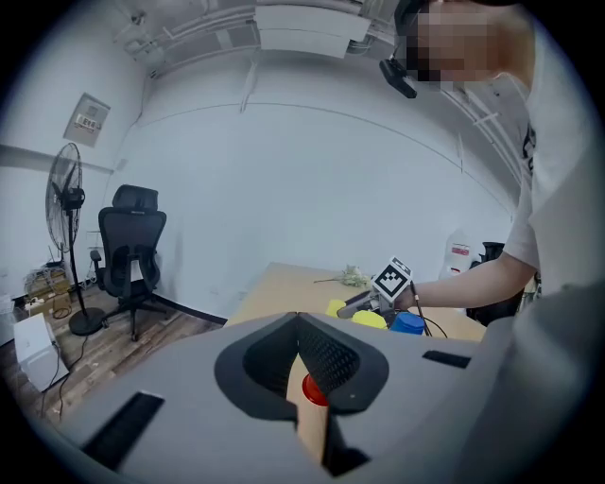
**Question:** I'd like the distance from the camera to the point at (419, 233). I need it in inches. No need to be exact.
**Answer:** Seen from the camera, the point at (419, 233) lies at a depth of 45 inches.

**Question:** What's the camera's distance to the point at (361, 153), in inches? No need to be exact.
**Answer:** The point at (361, 153) lies at roughly 41 inches from the camera.

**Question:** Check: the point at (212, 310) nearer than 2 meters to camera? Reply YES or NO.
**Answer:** YES

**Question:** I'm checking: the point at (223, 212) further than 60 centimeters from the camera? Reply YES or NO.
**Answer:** YES

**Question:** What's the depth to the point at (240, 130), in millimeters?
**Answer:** The range from the camera to the point at (240, 130) is 1001 millimeters.

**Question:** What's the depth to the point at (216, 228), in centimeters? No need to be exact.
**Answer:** The point at (216, 228) lies at roughly 108 centimeters from the camera.

